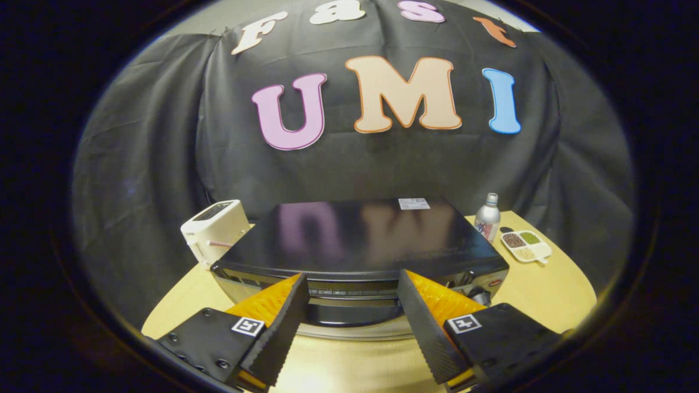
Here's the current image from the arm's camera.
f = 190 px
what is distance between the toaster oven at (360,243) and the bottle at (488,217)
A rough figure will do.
333 millimeters
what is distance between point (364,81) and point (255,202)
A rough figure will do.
690 millimeters
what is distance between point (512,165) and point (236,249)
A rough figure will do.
923 millimeters
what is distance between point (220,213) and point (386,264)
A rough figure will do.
443 millimeters
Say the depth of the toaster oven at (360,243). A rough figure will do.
219 millimeters
